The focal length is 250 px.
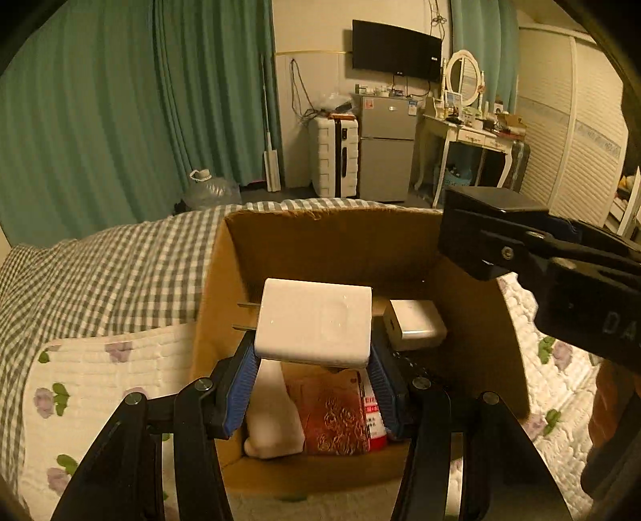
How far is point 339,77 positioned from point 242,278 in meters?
1.88

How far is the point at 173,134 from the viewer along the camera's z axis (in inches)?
59.72

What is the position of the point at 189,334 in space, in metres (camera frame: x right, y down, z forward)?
(-0.127, 0.063, 0.229)

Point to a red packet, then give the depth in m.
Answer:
[333,413], 0.173 m

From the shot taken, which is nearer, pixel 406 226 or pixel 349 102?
pixel 406 226

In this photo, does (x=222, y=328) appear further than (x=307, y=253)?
No

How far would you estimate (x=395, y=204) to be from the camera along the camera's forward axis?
177.7 centimetres

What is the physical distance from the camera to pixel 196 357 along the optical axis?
121 mm

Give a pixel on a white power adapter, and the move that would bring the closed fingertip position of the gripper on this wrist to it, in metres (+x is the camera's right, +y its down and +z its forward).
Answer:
[315,323], offset (0.002, -0.014, -0.027)

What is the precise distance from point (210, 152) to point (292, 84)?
2.852 feet

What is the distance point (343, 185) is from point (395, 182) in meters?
0.40

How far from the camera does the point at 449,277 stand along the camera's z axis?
0.738ft

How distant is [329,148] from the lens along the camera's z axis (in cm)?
141.2

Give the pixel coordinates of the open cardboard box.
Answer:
(329, 240)

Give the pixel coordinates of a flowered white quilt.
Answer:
(104, 377)

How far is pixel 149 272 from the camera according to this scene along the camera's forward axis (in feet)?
0.94

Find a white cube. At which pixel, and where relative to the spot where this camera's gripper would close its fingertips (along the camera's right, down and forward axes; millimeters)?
(415, 325), offset (95, 12, 77)

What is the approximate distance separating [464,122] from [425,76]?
492 millimetres

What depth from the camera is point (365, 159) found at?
1501mm

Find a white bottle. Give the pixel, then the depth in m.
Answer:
(273,417), 0.165 m

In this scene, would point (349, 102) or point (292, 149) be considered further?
point (292, 149)

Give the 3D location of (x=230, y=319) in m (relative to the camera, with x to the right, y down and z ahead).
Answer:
(-0.064, 0.036, 0.186)

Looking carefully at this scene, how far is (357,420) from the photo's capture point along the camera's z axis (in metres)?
0.16
